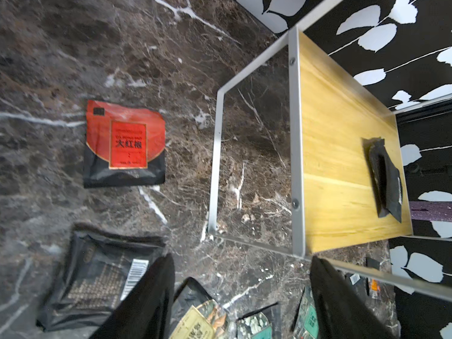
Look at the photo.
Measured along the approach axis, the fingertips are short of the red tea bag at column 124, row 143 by 147 millimeters.
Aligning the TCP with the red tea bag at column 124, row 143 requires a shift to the left.
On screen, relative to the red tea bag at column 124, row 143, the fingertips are lower.
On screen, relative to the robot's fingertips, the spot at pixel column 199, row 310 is lower.
